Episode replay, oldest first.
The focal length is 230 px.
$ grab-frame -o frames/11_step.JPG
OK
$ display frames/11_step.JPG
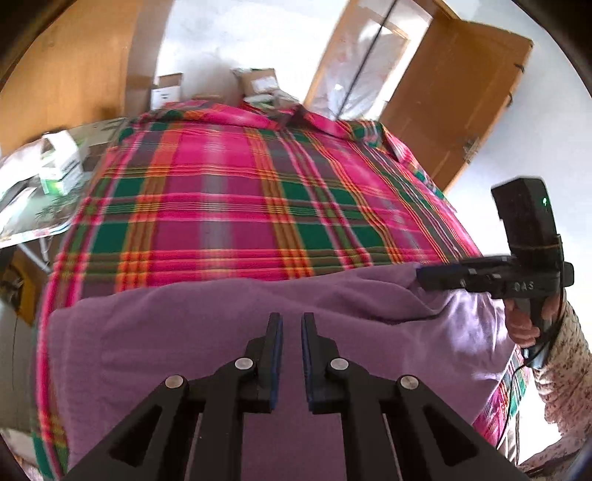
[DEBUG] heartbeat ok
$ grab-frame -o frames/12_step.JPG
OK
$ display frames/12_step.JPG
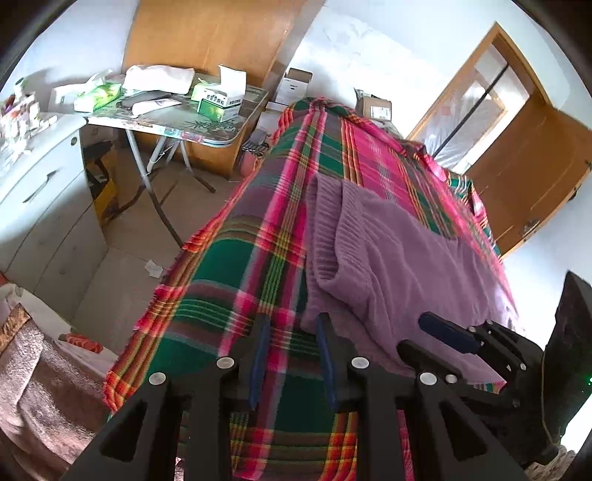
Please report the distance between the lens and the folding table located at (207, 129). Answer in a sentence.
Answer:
That's 17.1 inches.
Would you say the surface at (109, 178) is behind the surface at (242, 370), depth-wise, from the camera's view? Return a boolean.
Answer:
true
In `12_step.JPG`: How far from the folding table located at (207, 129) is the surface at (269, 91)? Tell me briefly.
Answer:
approx 33.1 inches
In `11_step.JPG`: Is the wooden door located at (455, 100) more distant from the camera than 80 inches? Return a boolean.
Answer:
false
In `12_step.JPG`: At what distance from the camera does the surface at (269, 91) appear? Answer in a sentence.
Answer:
I'd estimate 39.1 inches.
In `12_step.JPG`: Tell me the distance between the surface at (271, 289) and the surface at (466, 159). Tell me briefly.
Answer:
About 93.9 inches, straight-line.
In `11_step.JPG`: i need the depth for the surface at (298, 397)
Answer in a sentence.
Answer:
The surface at (298, 397) sits about 4.5 inches away.
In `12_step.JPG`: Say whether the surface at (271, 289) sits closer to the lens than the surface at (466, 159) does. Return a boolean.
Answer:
true
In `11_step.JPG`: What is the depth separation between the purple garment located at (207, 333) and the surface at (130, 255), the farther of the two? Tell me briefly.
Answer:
Looks like 1.5 inches.
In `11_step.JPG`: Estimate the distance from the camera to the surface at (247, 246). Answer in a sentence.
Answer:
The surface at (247, 246) sits about 8.1 inches away.
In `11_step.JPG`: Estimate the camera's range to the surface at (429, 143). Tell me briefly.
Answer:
Approximately 47.0 inches.
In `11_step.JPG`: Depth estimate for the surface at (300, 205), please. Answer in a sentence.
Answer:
The depth is 10.7 inches.
